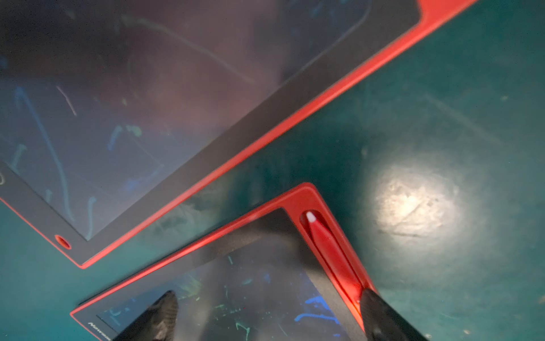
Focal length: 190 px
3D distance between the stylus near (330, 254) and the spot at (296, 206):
3 centimetres
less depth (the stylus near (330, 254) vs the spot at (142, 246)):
The stylus near (330, 254)
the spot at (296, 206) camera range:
8 centimetres
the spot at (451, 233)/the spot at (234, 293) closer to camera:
The spot at (451, 233)
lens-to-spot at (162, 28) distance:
6 centimetres
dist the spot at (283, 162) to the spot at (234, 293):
8 centimetres
